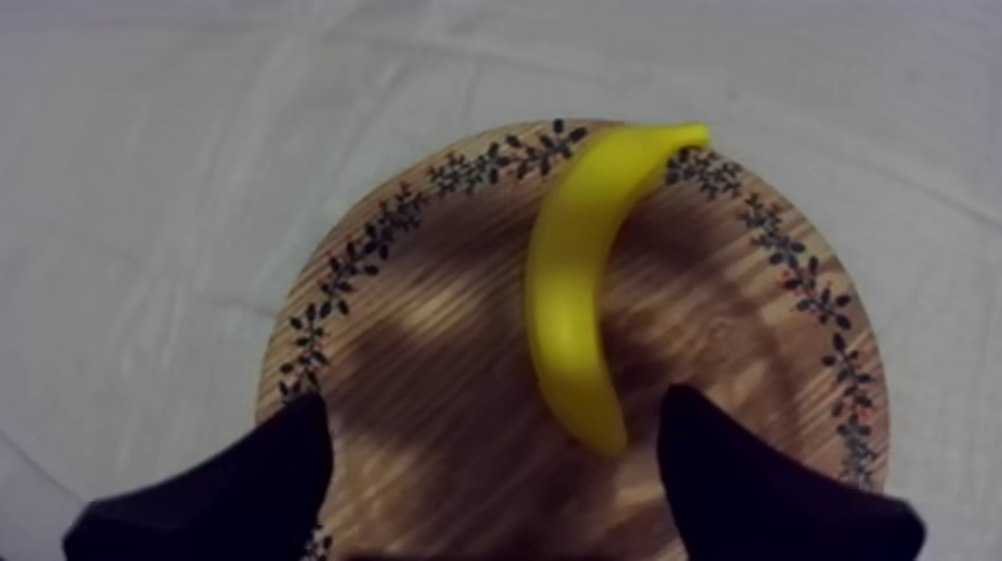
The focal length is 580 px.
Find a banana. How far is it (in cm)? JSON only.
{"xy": [568, 282], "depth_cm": 22.7}
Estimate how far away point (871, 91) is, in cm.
26.3
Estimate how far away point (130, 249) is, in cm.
29.6
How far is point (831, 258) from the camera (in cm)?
24.2
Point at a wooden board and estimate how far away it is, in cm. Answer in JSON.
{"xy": [433, 343], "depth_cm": 26.5}
